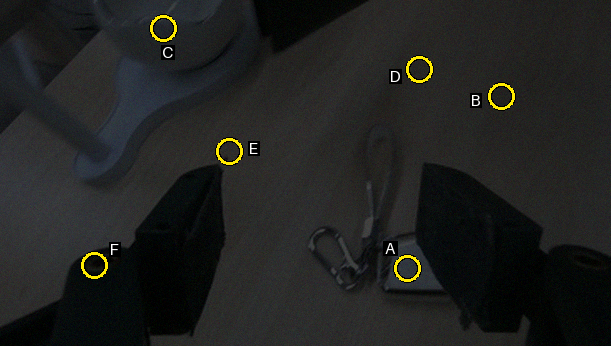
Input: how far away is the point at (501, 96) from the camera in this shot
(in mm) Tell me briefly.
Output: The point at (501, 96) is at a depth of 268 mm.
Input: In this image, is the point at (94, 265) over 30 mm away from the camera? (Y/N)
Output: Y
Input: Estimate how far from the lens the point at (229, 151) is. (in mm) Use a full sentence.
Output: The point at (229, 151) lies at roughly 305 mm from the camera.
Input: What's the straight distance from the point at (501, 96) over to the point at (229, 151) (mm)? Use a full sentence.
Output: The actual distance between the point at (501, 96) and the point at (229, 151) is close to 214 mm.
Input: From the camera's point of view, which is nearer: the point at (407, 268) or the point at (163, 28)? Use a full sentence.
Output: For the point at (407, 268) versus the point at (163, 28), closer to the camera is the point at (407, 268).
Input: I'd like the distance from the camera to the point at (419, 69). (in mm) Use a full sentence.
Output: The distance between the lens and the point at (419, 69) is 300 mm.
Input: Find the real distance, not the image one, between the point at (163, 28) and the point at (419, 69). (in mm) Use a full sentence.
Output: The direct distance between the point at (163, 28) and the point at (419, 69) works out to 211 mm.
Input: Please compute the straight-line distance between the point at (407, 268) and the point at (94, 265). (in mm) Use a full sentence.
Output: Between the point at (407, 268) and the point at (94, 265), the distance is 178 mm.
